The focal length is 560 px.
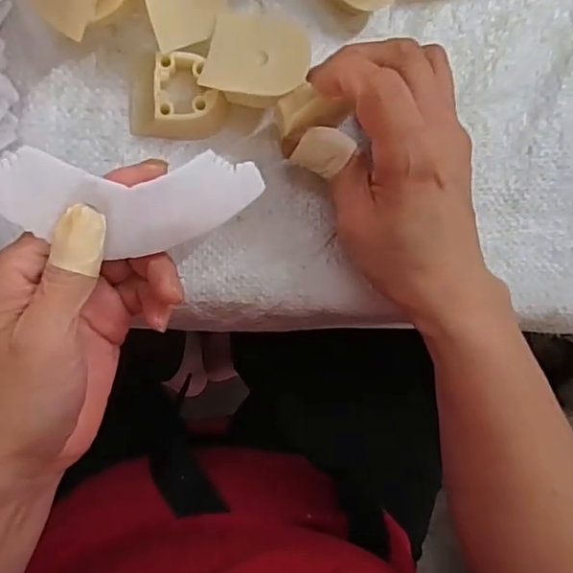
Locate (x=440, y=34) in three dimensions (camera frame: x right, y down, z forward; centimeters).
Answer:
(7.8, -13.0, 30.5)

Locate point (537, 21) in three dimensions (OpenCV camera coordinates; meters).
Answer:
(0.131, -0.140, 0.317)

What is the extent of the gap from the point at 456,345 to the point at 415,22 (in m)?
0.168

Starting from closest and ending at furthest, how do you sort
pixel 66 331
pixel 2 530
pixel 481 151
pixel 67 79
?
pixel 66 331, pixel 2 530, pixel 67 79, pixel 481 151

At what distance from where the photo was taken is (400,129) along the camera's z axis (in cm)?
22.6

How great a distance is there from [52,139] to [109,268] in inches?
2.71

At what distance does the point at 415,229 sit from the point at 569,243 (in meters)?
0.130

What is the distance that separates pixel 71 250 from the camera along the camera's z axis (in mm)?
199

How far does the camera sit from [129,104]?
268mm

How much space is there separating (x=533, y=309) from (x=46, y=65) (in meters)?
0.283

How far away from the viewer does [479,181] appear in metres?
0.310

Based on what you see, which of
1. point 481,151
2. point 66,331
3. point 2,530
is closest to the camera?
point 66,331

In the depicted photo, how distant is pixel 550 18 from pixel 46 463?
334 mm

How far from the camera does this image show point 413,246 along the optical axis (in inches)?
9.55

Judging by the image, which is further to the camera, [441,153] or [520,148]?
[520,148]

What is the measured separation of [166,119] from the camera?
259 mm

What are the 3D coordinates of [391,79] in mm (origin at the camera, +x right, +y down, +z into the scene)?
(39, -79, 223)

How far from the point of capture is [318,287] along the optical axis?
0.292 meters

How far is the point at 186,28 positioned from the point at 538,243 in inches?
8.40

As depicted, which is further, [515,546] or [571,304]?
[571,304]

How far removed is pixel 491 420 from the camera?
272mm

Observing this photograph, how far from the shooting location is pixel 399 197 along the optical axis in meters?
0.236
